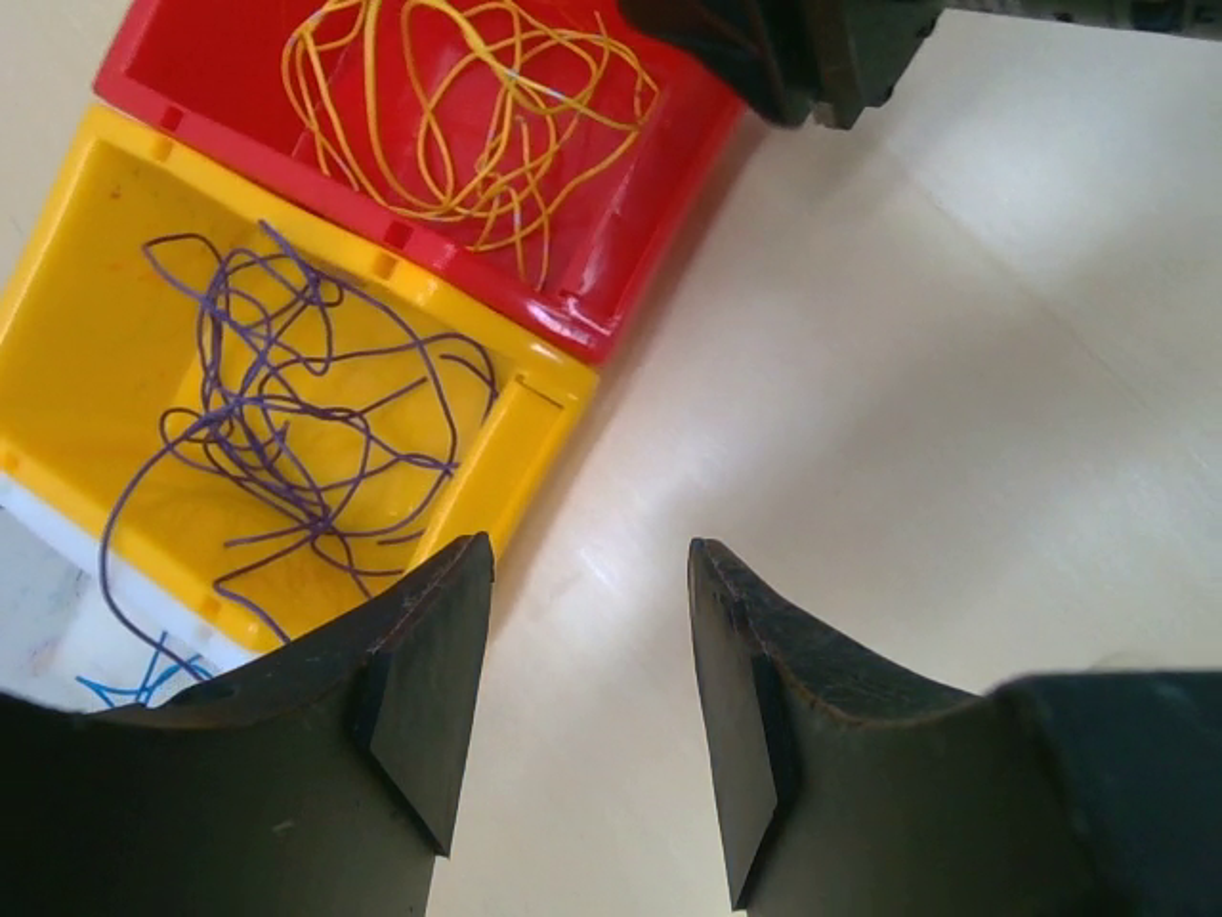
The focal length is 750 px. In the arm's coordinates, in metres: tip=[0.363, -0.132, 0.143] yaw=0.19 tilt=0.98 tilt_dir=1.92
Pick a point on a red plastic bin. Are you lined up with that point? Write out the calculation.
Red plastic bin: at (193, 67)
Where the gripper would land if lowered vertically: (681, 538)
Gap right in the image ≈ -0.156 m
Gap up in the image ≈ 0.161 m
Image right, in the arm's axes = (cos(yaw), sin(yaw)) = (cos(0.19), sin(0.19)) = (0.982, 0.189)
Image up, in the arm's axes = (-sin(yaw), cos(yaw)) = (-0.189, 0.982)
Move = gap right × image right + gap up × image up = -0.156 × (0.982, 0.189) + 0.161 × (-0.189, 0.982) = (-0.184, 0.129) m
Goal = tip + move = (0.363, -0.132) + (-0.184, 0.129) = (0.179, -0.003) m
Length of the move = √((-0.184)² + 0.129²) = 0.225 m
Lined up (within 0.02 m)? 0.225 ≥ 0.02, so no
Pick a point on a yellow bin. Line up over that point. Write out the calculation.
Yellow bin: at (96, 333)
Where the gripper would land if lowered vertically: (681, 538)
Gap right in the image ≈ -0.197 m
Gap up in the image ≈ 0.072 m
Image right, in the arm's axes = (cos(yaw), sin(yaw)) = (cos(0.19), sin(0.19)) = (0.982, 0.189)
Image up, in the arm's axes = (-sin(yaw), cos(yaw)) = (-0.189, 0.982)
Move = gap right × image right + gap up × image up = -0.197 × (0.982, 0.189) + 0.072 × (-0.189, 0.982) = (-0.207, 0.033) m
Goal = tip + move = (0.363, -0.132) + (-0.207, 0.033) = (0.156, -0.099) m
Length of the move = √((-0.207)² + 0.033²) = 0.210 m
Already lined up (within 0.02 m)? 0.210 ≥ 0.02, so no
